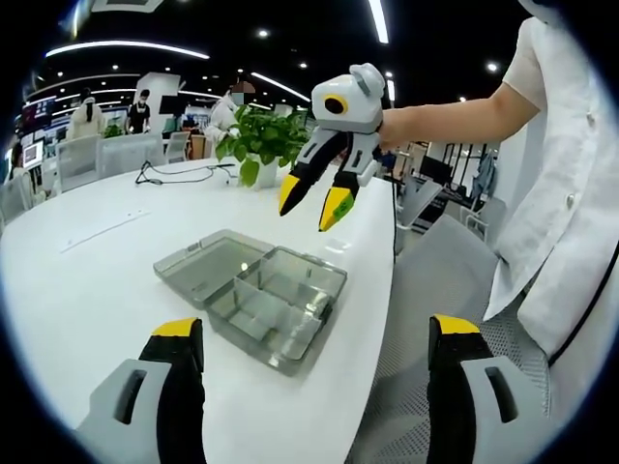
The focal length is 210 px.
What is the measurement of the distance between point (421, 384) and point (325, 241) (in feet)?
1.157

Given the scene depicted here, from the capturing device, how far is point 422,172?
9.597 ft

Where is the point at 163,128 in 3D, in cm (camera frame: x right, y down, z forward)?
(-261.6, -179.1, 249.3)

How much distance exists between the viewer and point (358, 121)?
0.662 feet

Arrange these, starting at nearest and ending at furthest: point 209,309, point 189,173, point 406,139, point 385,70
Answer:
point 209,309, point 406,139, point 189,173, point 385,70

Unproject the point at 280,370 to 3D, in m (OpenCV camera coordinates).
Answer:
(-0.035, 0.146, 0.174)

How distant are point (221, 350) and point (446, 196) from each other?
307.7 cm

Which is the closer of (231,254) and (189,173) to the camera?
(231,254)

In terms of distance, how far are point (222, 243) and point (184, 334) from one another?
276 mm

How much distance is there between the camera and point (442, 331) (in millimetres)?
78

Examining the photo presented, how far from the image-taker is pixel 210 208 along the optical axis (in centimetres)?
49.2

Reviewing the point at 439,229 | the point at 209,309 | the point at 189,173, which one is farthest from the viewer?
the point at 189,173

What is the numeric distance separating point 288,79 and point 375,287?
5.232m

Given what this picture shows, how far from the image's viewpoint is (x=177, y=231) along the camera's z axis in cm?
35.8

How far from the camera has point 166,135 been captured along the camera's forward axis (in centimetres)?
251.6

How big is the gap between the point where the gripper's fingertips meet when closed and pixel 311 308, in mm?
159

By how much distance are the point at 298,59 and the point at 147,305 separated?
4698 mm

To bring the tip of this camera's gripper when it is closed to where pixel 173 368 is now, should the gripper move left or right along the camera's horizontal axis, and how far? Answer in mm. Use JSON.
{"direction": "left", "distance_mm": 54}

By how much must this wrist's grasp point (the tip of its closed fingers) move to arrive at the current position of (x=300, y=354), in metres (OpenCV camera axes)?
(-0.016, 0.051, 0.041)

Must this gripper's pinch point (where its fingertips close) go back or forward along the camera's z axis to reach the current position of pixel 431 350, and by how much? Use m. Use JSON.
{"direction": "back", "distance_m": 0.038}

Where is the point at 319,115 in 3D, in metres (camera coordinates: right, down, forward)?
(0.007, -0.141, 0.221)

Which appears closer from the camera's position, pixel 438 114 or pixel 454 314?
pixel 454 314

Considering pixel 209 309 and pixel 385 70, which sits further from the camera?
pixel 385 70

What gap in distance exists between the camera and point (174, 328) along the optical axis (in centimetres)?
7.4

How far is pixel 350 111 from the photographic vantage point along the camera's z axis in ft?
0.635

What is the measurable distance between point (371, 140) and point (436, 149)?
5.315 meters

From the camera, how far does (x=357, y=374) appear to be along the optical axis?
0.183 metres
